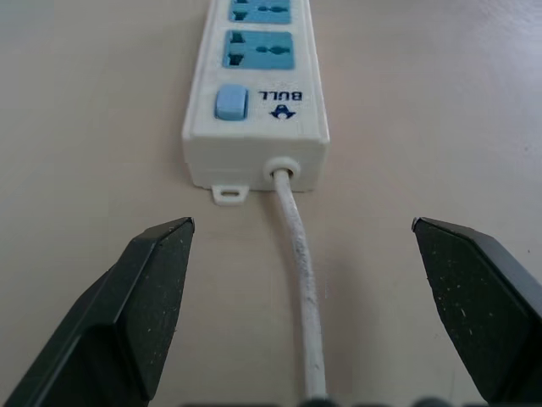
The small blue switch has a width of 1.2 cm.
The depth of the small blue switch is 12.7 cm.
